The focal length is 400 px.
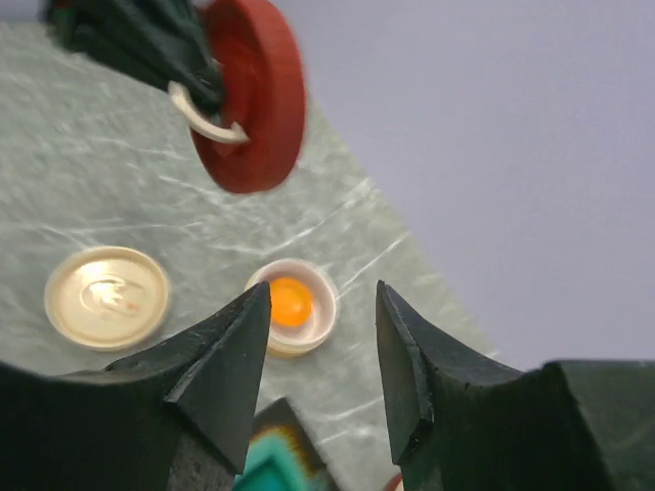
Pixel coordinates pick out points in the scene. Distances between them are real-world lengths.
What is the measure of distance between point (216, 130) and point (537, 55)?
42.4 centimetres

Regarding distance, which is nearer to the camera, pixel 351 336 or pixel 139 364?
pixel 139 364

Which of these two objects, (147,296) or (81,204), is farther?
(81,204)

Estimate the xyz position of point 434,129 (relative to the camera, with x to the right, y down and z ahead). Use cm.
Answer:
(15.0, -17.3, 60.9)

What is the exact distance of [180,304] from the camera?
47.7 centimetres

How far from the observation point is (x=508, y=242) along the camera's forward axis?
22.69 inches

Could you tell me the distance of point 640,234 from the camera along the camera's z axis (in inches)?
17.79

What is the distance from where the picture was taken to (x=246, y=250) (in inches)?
21.67

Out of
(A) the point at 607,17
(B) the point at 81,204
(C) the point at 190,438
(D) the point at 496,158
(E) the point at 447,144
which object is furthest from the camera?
(E) the point at 447,144

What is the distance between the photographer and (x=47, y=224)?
458 mm

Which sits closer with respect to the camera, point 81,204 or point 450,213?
point 81,204

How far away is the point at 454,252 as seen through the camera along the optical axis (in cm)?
65.1

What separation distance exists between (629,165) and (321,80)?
521 millimetres

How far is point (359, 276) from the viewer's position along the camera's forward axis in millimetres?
610

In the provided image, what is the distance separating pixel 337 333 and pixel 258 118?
375 millimetres

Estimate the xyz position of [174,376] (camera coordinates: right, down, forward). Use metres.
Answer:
(-0.027, 0.023, 0.068)

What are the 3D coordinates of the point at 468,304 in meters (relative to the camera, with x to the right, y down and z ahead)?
(0.219, 0.100, 0.663)

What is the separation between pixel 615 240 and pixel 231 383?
52.0cm

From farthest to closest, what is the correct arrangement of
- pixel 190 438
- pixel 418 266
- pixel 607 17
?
pixel 418 266
pixel 607 17
pixel 190 438

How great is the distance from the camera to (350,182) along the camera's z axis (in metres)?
0.706

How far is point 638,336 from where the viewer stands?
19.16 inches

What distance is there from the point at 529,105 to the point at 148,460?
55.3 cm
